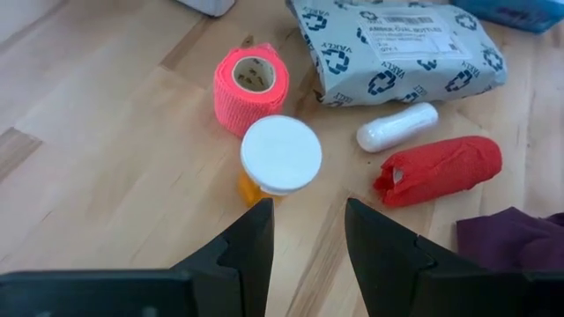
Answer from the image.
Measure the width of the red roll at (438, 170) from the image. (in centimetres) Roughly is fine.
4 cm
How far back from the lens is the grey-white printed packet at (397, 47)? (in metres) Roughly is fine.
0.24 m
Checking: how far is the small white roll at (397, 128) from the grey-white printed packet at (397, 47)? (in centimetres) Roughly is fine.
7 cm
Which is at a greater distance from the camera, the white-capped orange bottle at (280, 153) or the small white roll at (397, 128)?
the small white roll
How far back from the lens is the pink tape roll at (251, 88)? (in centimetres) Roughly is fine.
20 cm
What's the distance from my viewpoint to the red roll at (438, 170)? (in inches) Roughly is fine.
9 in
